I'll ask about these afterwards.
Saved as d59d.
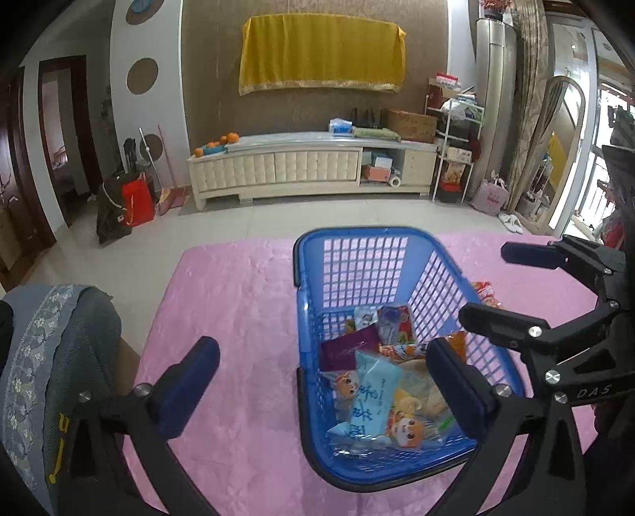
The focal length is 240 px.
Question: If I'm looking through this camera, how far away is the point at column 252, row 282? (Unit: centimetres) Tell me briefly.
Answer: Around 35.7 cm.

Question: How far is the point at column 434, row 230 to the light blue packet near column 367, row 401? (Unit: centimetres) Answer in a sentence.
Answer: It comes to 127.3 cm.

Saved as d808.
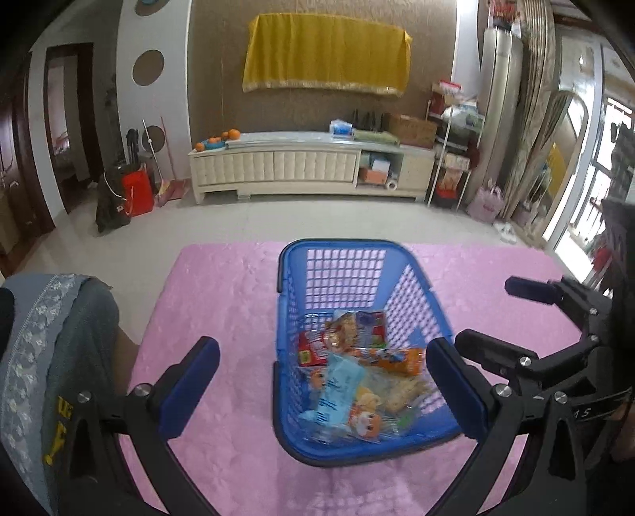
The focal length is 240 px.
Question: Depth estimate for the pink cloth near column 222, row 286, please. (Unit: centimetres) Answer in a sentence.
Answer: The camera is 37.5 cm from the pink cloth near column 222, row 286.

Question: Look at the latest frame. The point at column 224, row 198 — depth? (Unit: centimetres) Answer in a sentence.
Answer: Its depth is about 142.2 cm.

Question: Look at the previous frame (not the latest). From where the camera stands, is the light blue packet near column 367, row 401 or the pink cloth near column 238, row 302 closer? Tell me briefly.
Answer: Should be the light blue packet.

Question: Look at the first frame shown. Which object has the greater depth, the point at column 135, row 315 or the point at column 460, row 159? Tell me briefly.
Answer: The point at column 460, row 159, by depth.

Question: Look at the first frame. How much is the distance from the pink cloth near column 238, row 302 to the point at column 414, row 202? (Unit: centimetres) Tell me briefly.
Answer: Best guess: 142.4 cm.

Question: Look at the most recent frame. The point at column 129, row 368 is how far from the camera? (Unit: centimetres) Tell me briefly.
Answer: 43.5 cm or so.

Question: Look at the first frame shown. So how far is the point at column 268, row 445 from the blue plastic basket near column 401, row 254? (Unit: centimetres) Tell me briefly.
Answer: 25.6 cm or so.

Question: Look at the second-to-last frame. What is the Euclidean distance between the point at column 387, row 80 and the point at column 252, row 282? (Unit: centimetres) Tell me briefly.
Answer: Close to 154.4 cm.

